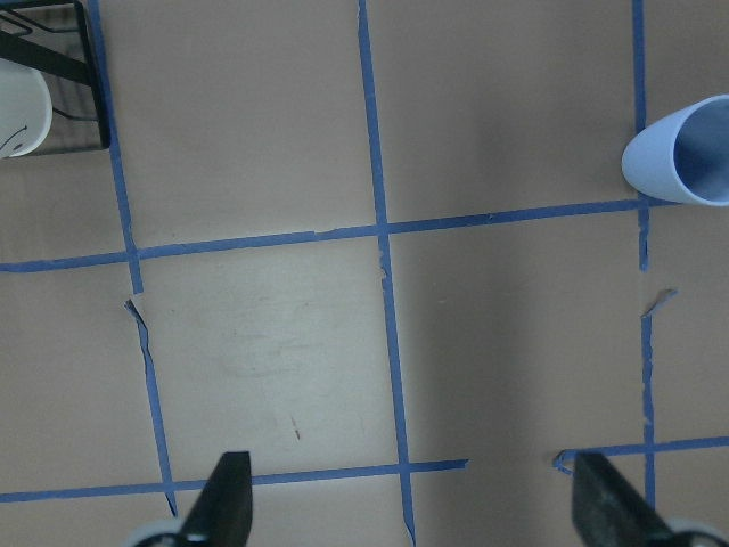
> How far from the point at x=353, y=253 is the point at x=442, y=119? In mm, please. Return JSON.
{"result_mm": 147}
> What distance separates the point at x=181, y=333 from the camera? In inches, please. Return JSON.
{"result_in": 20.2}
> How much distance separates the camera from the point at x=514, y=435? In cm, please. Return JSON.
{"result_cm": 51.8}
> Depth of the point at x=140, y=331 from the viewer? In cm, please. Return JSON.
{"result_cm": 51.3}
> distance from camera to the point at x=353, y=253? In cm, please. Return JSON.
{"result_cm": 49.6}
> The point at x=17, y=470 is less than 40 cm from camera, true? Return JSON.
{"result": false}
